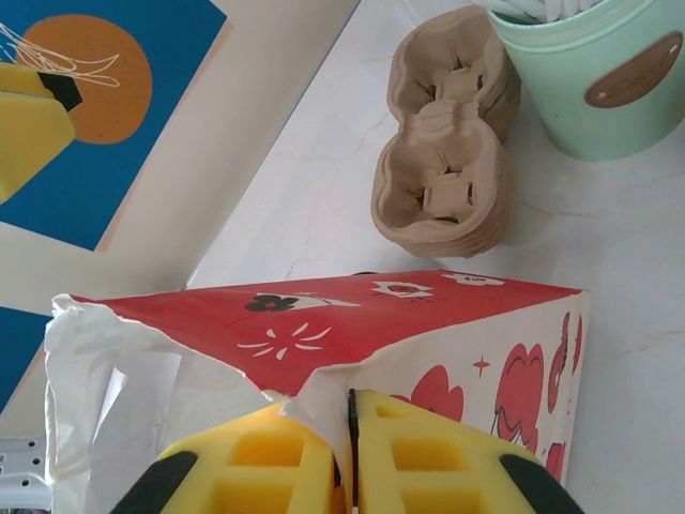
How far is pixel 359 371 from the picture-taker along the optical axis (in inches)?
3.62

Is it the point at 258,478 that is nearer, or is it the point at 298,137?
the point at 258,478

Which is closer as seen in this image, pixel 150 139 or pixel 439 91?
pixel 439 91

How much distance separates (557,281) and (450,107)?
165 millimetres

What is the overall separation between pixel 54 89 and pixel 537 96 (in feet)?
1.038

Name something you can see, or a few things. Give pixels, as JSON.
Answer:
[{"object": "tilted bag", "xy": [428, 321]}]

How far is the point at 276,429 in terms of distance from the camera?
0.071 meters

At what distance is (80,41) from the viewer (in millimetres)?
533

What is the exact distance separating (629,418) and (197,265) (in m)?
0.607

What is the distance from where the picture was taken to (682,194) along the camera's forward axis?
0.303 metres

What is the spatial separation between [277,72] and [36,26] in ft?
1.099

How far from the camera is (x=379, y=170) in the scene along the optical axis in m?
0.367

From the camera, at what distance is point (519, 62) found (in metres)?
0.286

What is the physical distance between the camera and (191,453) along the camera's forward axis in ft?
0.207

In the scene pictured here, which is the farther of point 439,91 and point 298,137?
point 298,137

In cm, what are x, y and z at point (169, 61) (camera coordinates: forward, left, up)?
(60.5, 24.8, 28.3)

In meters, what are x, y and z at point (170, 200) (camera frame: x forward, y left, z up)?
(0.691, 0.280, 0.093)

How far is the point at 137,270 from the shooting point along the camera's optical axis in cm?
70.6
